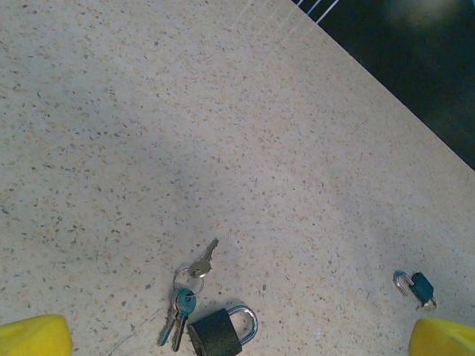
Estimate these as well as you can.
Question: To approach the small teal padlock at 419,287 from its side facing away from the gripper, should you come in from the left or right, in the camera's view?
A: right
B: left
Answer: A

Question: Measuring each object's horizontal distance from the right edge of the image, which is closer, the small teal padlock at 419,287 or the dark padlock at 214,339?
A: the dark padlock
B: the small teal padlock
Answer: B

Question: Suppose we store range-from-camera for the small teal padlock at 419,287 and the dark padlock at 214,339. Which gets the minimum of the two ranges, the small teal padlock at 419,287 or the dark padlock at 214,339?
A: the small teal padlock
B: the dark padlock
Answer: B

